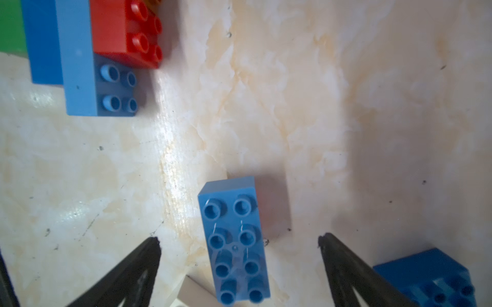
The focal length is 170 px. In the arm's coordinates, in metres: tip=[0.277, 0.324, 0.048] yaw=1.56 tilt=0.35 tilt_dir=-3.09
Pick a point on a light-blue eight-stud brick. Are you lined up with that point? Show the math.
Light-blue eight-stud brick: at (232, 255)
Going straight down, the gripper lands at: (241, 246)
Error right in the image ~ -0.005 m
Error up in the image ~ -0.005 m
Image right, in the arm's axes = (cos(yaw), sin(yaw)) = (cos(1.56), sin(1.56)) = (0.011, 1.000)
Image up, in the arm's axes = (-sin(yaw), cos(yaw)) = (-1.000, 0.011)
Move = error right * image right + error up * image up = -0.005 * (0.011, 1.000) + (-0.005) * (-1.000, 0.011) = (0.005, -0.005) m
Target = tip + move = (0.277, 0.324) + (0.005, -0.005) = (0.282, 0.319) m
Length of the move = sqrt(0.005**2 + (-0.005)**2) = 0.007 m
Lined up (within 0.02 m)? 0.007 < 0.02, so yes
